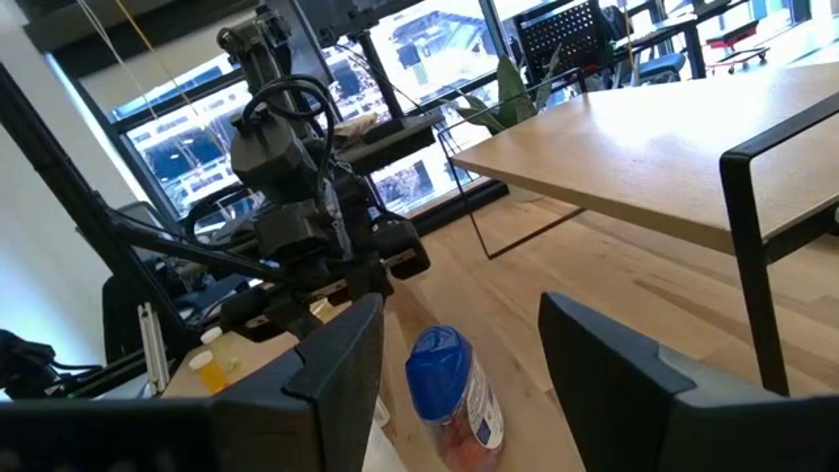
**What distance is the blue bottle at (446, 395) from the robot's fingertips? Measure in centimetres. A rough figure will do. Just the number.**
17

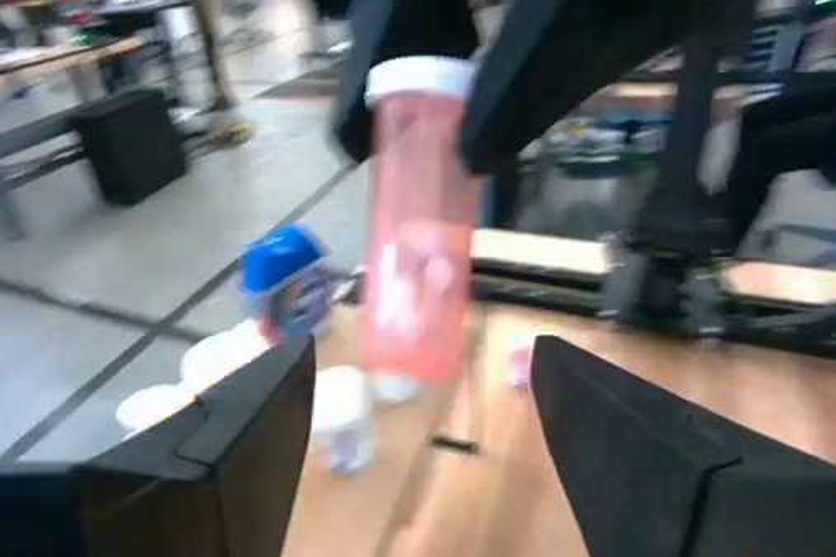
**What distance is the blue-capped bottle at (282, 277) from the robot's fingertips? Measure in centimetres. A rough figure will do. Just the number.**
30

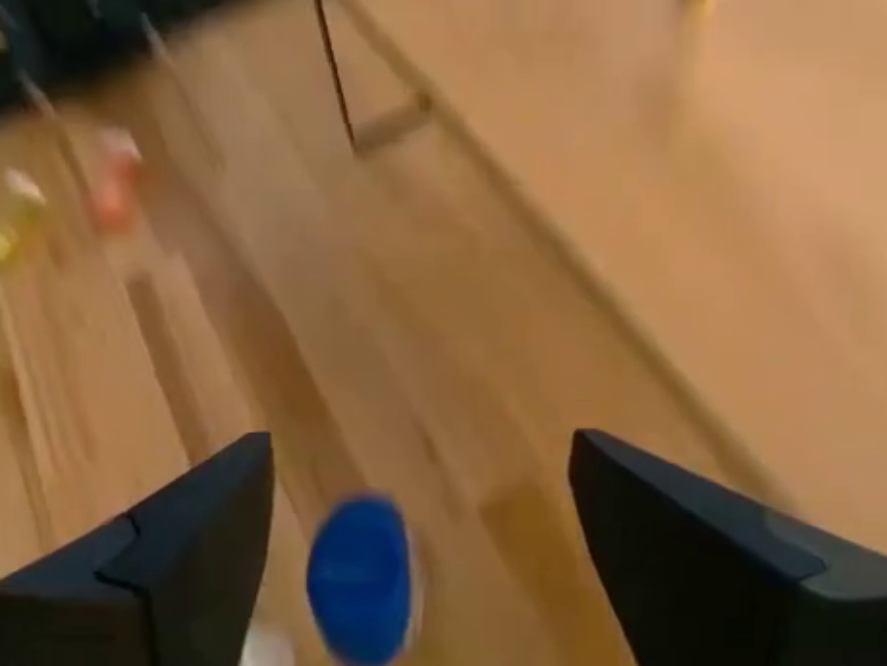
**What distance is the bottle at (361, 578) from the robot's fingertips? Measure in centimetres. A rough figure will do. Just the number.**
15

